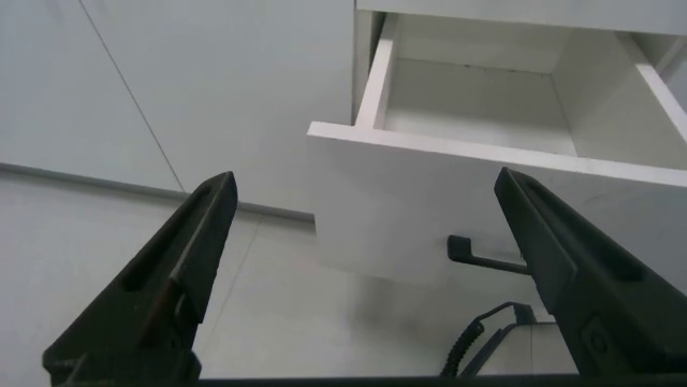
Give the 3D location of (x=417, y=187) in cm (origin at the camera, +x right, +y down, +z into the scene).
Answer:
(6.7, -0.6, 30.4)

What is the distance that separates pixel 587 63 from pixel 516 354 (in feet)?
1.690

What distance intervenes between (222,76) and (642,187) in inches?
20.56

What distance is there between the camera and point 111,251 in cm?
82.7

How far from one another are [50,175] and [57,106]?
0.380 meters

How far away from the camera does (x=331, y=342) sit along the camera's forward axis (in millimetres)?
689

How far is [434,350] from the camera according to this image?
672 mm

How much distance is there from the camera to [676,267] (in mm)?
315

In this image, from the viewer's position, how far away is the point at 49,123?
2.362 ft

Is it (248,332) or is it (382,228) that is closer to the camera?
(382,228)

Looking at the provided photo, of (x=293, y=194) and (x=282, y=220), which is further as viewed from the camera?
(x=282, y=220)

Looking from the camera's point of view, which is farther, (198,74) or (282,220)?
(282,220)

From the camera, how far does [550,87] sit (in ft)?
2.020

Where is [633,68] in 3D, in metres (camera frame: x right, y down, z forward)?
(0.345, -0.146, 0.411)

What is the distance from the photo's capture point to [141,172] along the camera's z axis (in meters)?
0.776

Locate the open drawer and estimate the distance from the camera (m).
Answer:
(430, 204), 0.316 m

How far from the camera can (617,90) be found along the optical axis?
0.436m

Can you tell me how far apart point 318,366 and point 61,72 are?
2.234 feet
